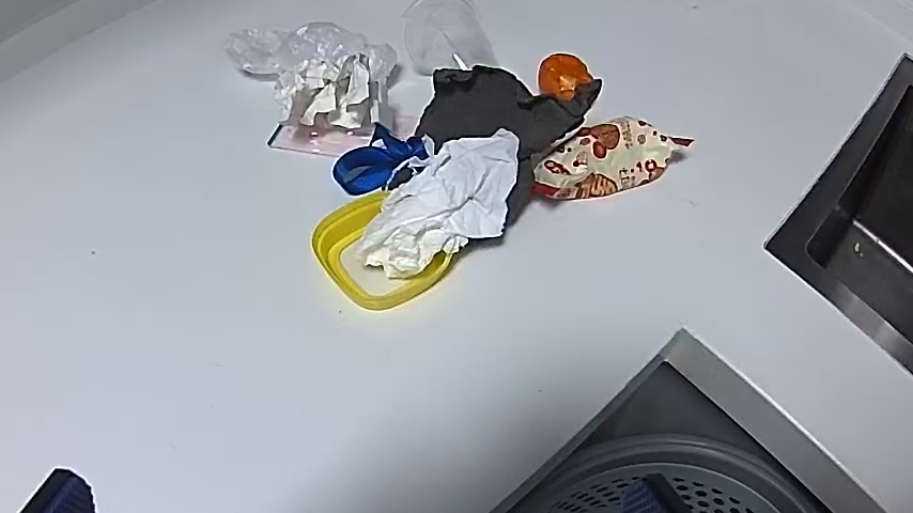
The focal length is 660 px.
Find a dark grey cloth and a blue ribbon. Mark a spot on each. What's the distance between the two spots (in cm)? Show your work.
Dark grey cloth: pixel (479, 99), depth ≈ 39.4 cm
Blue ribbon: pixel (367, 167), depth ≈ 40.7 cm
Difference across the image ≈ 8.2 cm
Depth difference = 40.7 - 39.4 = 1.3 cm
Total distance = √(difference across the image² + depth difference²) = √(8.2² + 1.3²) = 8.3 cm
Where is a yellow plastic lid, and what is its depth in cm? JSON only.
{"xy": [337, 235], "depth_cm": 38.0}
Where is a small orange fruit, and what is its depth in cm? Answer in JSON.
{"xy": [551, 76], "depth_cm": 43.7}
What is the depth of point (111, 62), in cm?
54.9
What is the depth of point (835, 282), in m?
0.341
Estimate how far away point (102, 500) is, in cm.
30.1
